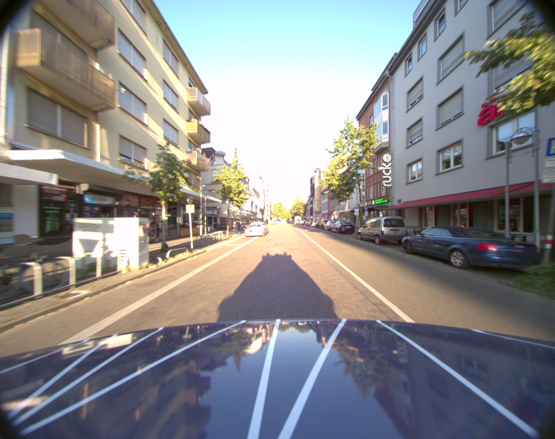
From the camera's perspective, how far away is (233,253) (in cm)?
1005

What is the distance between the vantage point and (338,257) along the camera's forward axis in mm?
8416

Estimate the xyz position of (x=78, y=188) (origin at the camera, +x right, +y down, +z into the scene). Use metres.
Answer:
(-9.25, -1.55, 9.00)

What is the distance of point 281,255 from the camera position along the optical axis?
920cm

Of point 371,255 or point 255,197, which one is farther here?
point 255,197

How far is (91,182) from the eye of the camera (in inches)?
379

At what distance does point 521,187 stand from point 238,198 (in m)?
18.3

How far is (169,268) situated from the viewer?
23.1 ft

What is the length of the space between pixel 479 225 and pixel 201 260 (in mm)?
14164

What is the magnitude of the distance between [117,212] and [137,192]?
2.13 metres

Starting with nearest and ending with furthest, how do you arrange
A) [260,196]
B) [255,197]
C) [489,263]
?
[489,263] < [255,197] < [260,196]

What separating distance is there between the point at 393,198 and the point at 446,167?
491cm

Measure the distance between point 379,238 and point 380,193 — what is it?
37.2ft

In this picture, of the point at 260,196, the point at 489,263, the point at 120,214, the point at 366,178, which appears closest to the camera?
the point at 489,263

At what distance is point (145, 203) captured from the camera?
1327cm

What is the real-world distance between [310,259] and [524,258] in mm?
6097

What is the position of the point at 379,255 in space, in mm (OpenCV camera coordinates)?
(4789, 1604, 9256)

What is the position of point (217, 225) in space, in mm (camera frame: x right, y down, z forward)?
(-9842, 548, 31613)

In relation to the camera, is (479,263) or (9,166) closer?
(479,263)

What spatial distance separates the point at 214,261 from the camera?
26.8 feet

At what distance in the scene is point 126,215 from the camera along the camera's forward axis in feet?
38.7

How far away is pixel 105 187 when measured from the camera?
1037 cm

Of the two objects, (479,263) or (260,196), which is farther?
(260,196)
